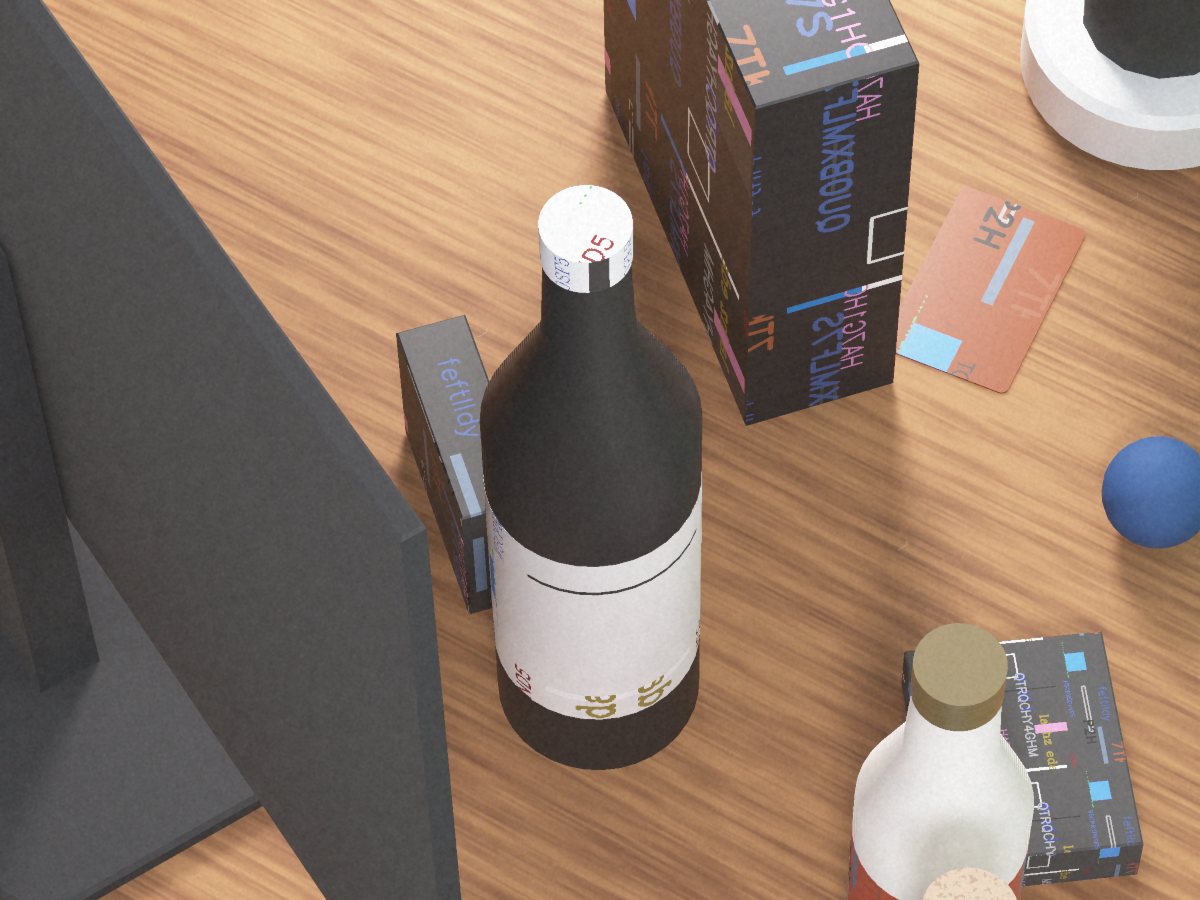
sensor-to-box seen at (449, 442) distance - 1.60 m.
sensor-to-card seen at (985, 289) distance - 1.71 m.
sensor-to-bottle seen at (593, 506) distance - 1.44 m.
sensor-to-surface at (415, 470) distance - 1.67 m.
sensor-to-ball seen at (1154, 492) distance - 1.62 m.
sensor-to-surface at (42, 720) distance - 1.61 m.
estimated 3D distance, the surface at (42, 720) to the bottle seen at (593, 506) - 0.27 m.
estimated depth of the surface at (638, 359) - 1.42 m.
